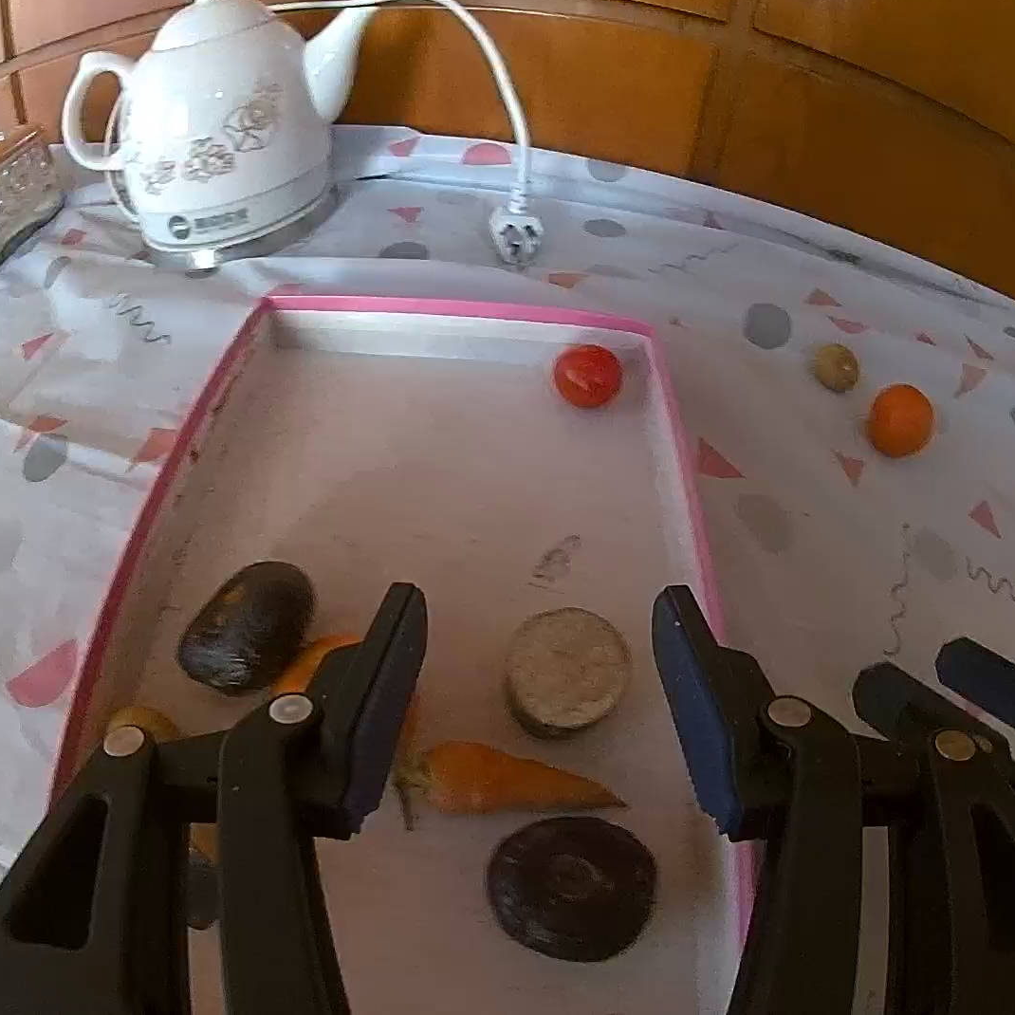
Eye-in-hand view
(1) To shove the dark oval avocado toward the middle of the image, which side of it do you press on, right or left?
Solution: Left.
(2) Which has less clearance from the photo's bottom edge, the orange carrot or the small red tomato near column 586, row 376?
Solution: The orange carrot.
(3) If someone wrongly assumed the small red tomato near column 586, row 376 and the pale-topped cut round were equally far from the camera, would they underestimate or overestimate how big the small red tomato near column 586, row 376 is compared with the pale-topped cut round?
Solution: Underestimate.
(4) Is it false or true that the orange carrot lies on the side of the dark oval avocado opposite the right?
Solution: False.
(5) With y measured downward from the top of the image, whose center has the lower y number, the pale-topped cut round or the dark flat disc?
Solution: The pale-topped cut round.
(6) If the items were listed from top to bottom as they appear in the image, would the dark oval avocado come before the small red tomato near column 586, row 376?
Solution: No.
